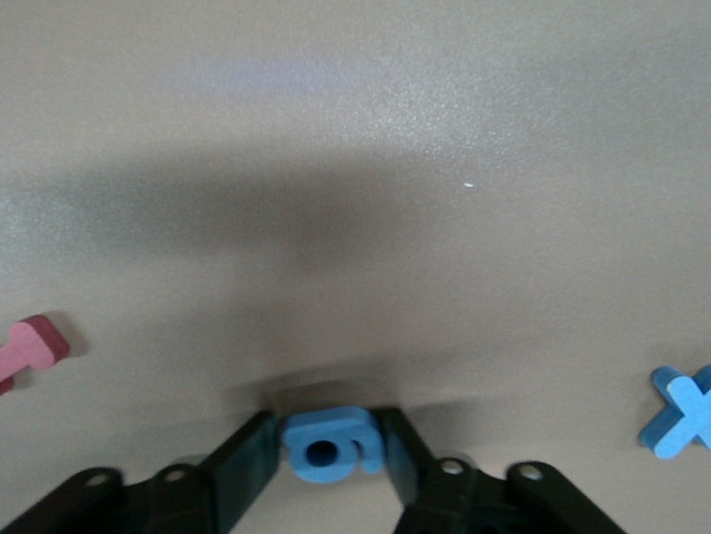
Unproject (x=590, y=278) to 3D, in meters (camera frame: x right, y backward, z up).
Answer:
(0.076, -0.139, -0.003)

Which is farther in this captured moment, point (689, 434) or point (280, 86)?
point (689, 434)

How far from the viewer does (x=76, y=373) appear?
14.0cm

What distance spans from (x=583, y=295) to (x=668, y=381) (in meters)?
0.042

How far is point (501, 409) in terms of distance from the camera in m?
0.149

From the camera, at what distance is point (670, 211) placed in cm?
13.5

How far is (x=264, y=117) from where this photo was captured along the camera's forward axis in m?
0.125

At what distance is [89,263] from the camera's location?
0.133m

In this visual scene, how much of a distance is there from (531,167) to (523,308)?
4.5cm

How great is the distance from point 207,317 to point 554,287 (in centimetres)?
11.3

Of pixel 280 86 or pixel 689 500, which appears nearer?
pixel 280 86

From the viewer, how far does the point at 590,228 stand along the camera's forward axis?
13.6 cm

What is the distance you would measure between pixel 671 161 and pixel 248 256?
5.30 inches

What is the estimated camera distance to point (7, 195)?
0.127m

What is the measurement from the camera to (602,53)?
12.4 centimetres

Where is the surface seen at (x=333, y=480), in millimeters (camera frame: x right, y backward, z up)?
(-8, -144, -71)

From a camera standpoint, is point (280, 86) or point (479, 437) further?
point (479, 437)
